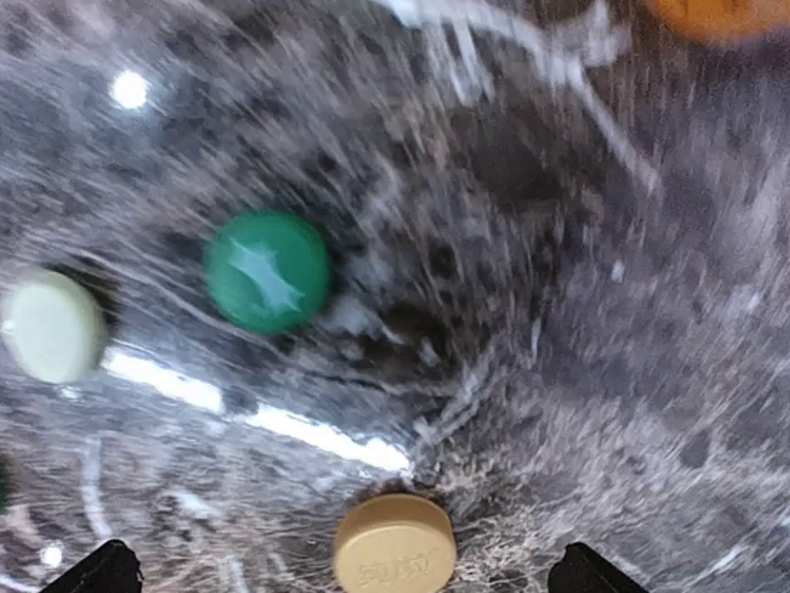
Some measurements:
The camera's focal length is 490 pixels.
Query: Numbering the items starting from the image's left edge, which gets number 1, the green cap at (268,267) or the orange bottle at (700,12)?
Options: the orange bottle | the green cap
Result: the green cap
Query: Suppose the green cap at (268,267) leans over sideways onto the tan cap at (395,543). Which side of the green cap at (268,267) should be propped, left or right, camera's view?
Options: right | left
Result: right
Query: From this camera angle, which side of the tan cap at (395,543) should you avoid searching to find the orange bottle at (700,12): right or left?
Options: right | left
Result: left
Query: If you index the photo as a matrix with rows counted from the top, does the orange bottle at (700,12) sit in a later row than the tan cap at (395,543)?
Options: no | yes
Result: no
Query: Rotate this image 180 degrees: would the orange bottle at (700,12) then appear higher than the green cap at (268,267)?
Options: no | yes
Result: no
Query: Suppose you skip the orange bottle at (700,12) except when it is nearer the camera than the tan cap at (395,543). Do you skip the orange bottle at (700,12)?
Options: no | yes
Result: no
